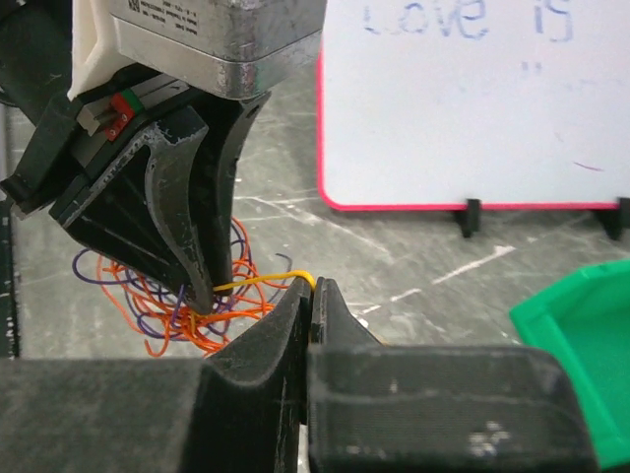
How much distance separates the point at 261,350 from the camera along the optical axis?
0.08 metres

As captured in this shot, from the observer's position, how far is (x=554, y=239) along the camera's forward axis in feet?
1.39

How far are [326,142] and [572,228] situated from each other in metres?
0.27

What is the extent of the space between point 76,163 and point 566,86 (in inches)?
16.78

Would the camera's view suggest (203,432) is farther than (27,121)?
No

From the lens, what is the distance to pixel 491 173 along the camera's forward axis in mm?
409

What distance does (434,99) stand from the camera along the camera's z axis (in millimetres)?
409

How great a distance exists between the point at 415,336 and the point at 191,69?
303 millimetres

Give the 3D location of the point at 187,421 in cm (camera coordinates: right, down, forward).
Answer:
(-1.0, 1.4, 3.2)

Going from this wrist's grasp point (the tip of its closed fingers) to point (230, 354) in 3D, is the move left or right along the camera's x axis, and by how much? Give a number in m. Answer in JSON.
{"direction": "left", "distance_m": 0.017}

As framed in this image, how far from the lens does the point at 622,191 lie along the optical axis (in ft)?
1.32

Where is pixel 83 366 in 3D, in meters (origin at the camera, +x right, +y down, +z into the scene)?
(-0.018, 0.010, 0.034)

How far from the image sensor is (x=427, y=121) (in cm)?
41.0

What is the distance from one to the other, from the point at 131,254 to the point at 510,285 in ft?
1.07

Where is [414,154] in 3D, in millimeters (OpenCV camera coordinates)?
(98, -80, 413)

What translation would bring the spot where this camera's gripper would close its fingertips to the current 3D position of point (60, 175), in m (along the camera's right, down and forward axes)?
(-0.099, -0.041, 0.019)

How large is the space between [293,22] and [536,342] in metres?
0.31

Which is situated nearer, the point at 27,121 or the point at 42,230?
the point at 42,230

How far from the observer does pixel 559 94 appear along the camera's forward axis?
40.1 cm

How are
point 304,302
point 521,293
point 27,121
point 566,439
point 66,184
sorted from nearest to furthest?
1. point 566,439
2. point 304,302
3. point 66,184
4. point 521,293
5. point 27,121

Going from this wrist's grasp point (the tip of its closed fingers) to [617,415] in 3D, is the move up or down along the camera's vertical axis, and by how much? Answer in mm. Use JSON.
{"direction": "down", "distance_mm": 120}

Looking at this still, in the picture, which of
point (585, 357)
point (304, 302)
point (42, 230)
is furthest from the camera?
point (42, 230)

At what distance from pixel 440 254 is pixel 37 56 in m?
0.35

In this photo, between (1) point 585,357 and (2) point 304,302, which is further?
(1) point 585,357

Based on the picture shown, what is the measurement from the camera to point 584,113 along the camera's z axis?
0.40 meters

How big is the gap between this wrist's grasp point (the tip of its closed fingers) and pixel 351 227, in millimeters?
279

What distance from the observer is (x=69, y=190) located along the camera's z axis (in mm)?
175
